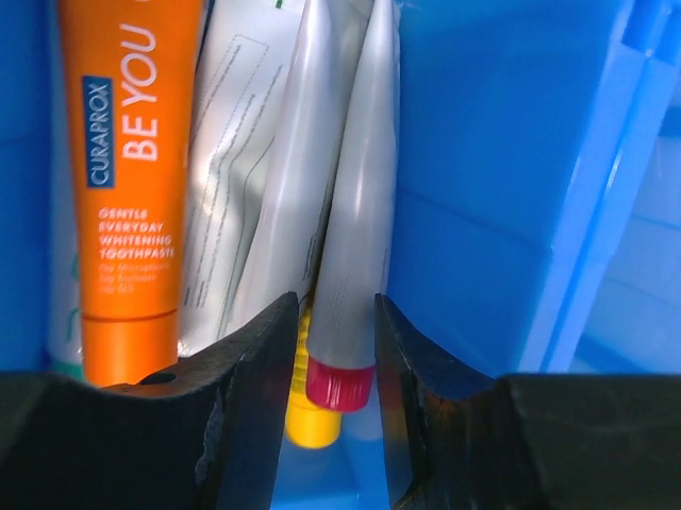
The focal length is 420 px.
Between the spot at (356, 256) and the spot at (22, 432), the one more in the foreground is the spot at (22, 432).
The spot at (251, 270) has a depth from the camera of 5.9 inches.
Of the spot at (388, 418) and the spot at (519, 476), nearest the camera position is the spot at (519, 476).
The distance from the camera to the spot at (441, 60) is 5.8 inches.
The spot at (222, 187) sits 5.9 inches from the camera.
